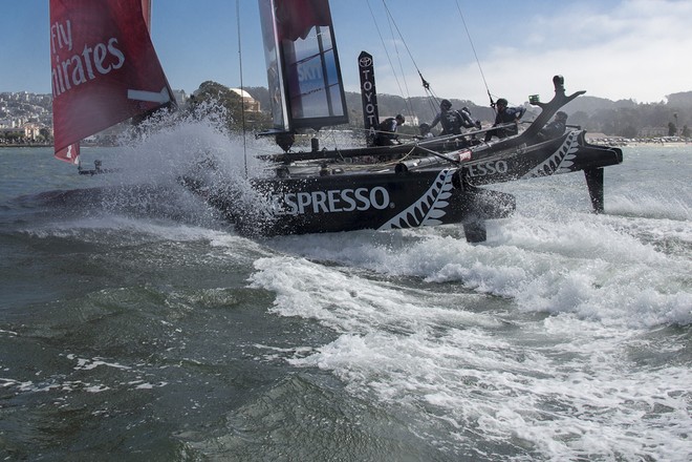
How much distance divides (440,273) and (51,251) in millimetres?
3892

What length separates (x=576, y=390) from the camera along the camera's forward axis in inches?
124

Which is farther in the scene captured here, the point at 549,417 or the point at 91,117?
the point at 91,117

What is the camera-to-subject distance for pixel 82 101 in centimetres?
840

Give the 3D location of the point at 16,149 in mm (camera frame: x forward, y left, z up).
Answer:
(72250, 38185, 9410)

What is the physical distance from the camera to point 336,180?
24.0 feet

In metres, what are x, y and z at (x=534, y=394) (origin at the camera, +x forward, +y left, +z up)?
(3.07, -0.93, -0.80)

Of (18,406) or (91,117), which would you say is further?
(91,117)

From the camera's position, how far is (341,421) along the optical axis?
2693 millimetres

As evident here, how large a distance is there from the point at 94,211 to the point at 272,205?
8.99 feet

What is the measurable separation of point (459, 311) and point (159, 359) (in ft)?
7.60

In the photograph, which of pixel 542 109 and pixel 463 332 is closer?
pixel 463 332

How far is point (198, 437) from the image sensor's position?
2.49 meters

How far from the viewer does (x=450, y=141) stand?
10117 mm

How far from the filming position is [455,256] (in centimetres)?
634

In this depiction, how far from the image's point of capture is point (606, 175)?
69.8ft

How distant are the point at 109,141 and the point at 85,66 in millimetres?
2264

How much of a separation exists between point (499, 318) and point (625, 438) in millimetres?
1963

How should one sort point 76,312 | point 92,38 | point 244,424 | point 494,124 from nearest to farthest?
point 244,424 → point 76,312 → point 92,38 → point 494,124

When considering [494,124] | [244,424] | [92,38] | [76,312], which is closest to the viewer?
[244,424]

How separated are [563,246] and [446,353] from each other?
374 centimetres

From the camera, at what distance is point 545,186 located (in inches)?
587

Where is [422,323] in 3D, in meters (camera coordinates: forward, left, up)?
(4.29, -0.52, -0.64)
